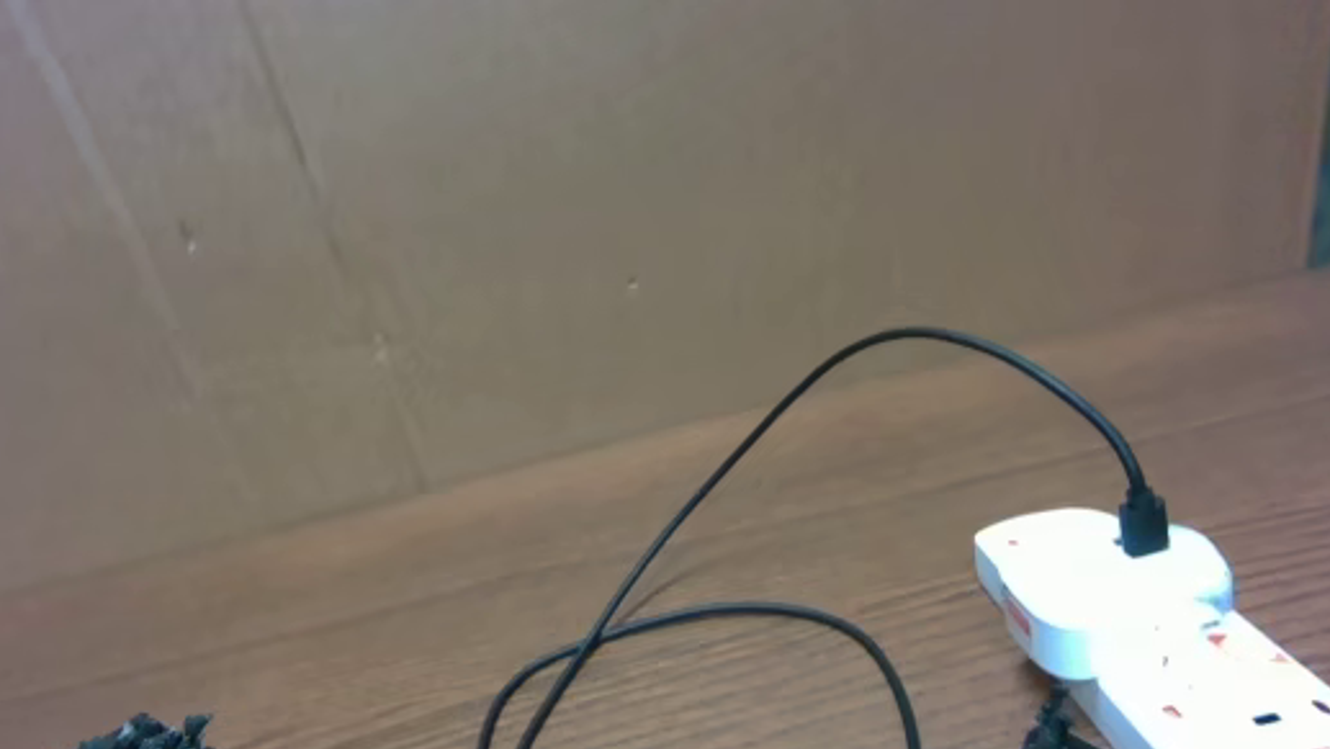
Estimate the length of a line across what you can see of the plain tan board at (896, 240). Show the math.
Physical size ~ 68.3 cm
Endpoints: (340, 240), (1305, 240)
Size in pixels = 1305 - 340 = 965 px
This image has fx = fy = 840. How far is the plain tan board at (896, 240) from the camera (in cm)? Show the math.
Depth = focal length * physical size / size in pixels = 840 * 68.3 / 965 = 59.5 cm
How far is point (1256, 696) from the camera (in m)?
0.266
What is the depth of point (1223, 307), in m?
0.576
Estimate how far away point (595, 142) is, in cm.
55.6
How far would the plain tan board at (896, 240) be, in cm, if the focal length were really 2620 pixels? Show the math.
Depth = focal length * physical size / size in pixels = 2620 * 68.3 / 965 = 185.4 cm
